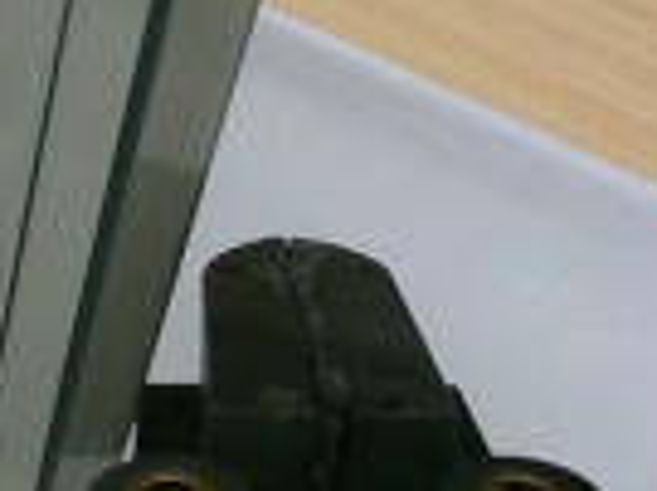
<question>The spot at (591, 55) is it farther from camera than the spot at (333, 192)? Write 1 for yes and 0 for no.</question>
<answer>1</answer>
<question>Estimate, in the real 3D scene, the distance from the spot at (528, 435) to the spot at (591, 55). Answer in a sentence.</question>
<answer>Taking depth into account, the spot at (528, 435) and the spot at (591, 55) are 12.3cm apart.</answer>
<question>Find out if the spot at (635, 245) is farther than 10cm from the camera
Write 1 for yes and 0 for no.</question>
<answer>1</answer>
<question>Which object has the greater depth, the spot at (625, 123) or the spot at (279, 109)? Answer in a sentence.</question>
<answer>Looking at the spot at (625, 123) and the spot at (279, 109), the one further back is the spot at (625, 123).</answer>
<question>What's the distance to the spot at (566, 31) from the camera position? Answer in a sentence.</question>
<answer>The spot at (566, 31) sits 26.3cm from the camera.</answer>
